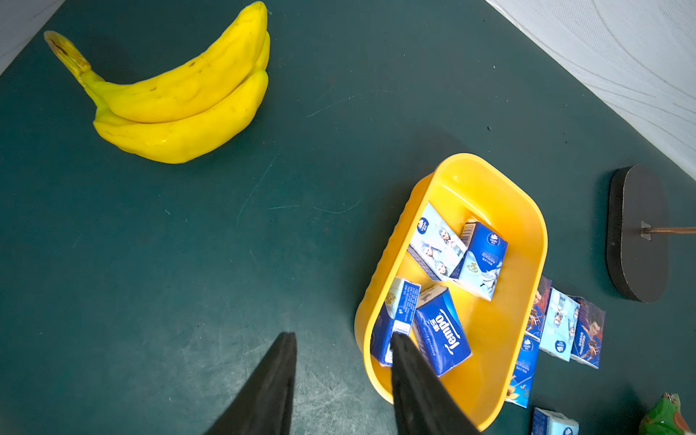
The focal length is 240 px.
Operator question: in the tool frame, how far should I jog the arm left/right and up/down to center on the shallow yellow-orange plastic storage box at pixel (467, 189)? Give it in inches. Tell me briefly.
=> Move 6.2 inches right and 1.1 inches down.
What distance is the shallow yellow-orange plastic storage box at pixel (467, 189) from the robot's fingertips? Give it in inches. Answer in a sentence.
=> Measured from the fingertips, the shallow yellow-orange plastic storage box is 11.0 inches away.
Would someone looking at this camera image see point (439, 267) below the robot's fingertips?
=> No.
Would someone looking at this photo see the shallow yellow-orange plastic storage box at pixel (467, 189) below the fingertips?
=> No.
